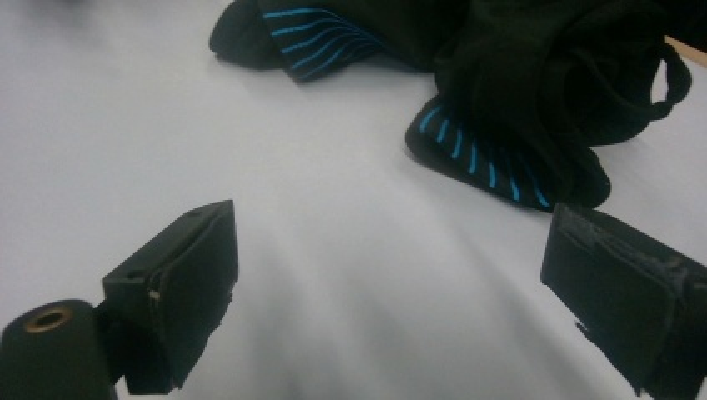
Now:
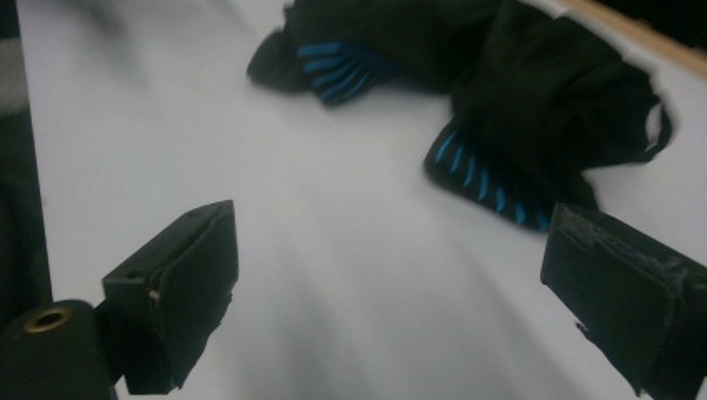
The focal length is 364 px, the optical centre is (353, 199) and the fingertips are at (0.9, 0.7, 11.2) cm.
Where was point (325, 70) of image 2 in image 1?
[296, 39]
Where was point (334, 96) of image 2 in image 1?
[307, 68]
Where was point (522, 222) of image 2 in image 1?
[518, 199]
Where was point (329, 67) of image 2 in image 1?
[299, 35]
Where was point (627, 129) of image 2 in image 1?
[635, 86]
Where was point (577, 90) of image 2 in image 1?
[579, 33]
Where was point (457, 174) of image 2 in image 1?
[444, 145]
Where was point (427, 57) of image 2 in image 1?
[408, 26]
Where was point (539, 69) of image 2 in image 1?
[533, 18]
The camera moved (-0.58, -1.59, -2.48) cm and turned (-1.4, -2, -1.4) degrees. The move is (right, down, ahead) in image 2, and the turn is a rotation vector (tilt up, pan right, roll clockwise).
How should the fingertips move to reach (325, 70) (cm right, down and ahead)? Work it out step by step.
Match in image 1: (296, 39)
Lens distortion: small
With the camera's turn undone = (296, 39) rotated by (1.4, 2, 1.4) degrees = (312, 28)
Parallax in y = 28 - 70 = -42 px
Pixels from centre = 28 - 199 = -171 px
Depth = (focal length * move down - pixels from centre * move ahead) / parallax = (364 * (-1.59) - (-171) * (-2.48)) / (-42) = (-578.76 - 424.08) / (-42) = -1002.84 / (-42) = 23.9 cm
Right of the camera = (x - centre x) * depth / focal length = (325 - 353) * 23.9 / 364 = -1.8 cm
Down from the camera = (y - centre y) * depth / focal length = (70 - 199) * 23.9 / 364 = -8.5 cm
Offset = (right, down, depth) - fingertips = (-1.8, -8.5, 23.9) - (0.9, 0.7, 11.2) = (-2.7, -9.2, 12.7) cm
Between the fingers? no
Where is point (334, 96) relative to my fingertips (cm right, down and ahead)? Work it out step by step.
Match in image 1: (307, 68)
Lens distortion: small
With the camera's turn undone = (307, 68) rotated by (1.4, 2, 1.4) degrees = (323, 57)
Parallax in y = 57 - 96 = -39 px
Pixels from centre = 57 - 199 = -142 px
Depth = (focal length * move down - pixels from centre * move ahead) / parallax = (364 * (-1.59) - (-142) * (-2.48)) / (-39) = (-578.76 - 352.16) / (-39) = -930.92 / (-39) = 23.9 cm
Right of the camera = (x - centre x) * depth / focal length = (334 - 353) * 23.9 / 364 = -1.2 cm
Down from the camera = (y - centre y) * depth / focal length = (96 - 199) * 23.9 / 364 = -6.8 cm
Offset = (right, down, depth) - fingertips = (-1.2, -6.8, 23.9) - (0.9, 0.7, 11.2) = (-2.1, -7.5, 12.7) cm
Between the fingers? no
